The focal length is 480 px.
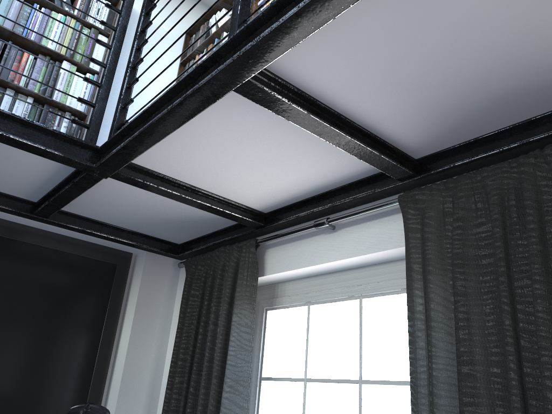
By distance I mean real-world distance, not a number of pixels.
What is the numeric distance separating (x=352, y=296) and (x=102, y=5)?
7.52 feet

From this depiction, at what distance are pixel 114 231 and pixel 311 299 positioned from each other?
4.21 ft

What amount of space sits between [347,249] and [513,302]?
777mm

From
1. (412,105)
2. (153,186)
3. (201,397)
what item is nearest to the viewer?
(412,105)

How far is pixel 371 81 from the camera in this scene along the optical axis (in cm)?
139

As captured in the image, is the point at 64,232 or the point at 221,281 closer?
the point at 221,281

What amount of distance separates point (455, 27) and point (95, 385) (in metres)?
2.57

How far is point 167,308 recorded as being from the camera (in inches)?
117

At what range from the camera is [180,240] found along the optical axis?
2.96 meters

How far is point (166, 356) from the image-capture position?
2.87 meters

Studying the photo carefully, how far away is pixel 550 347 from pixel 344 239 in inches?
37.5

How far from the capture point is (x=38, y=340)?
255 cm

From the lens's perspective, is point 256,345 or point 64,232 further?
point 64,232

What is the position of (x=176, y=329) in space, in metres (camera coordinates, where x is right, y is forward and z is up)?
(-0.60, 2.89, -0.86)

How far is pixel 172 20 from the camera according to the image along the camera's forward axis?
3.61 meters

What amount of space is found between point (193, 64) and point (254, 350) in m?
1.55

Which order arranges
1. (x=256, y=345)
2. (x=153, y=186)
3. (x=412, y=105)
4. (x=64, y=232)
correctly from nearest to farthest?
(x=412, y=105) → (x=153, y=186) → (x=256, y=345) → (x=64, y=232)

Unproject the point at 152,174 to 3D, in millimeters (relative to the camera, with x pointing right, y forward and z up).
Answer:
(-534, 2070, 58)

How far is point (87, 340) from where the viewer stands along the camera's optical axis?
2.71m

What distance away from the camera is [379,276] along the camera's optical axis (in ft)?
6.57

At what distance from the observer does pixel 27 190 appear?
239 cm

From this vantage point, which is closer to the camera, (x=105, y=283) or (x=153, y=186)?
(x=153, y=186)

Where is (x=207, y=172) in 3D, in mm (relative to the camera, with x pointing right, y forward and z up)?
(-293, 2037, 67)
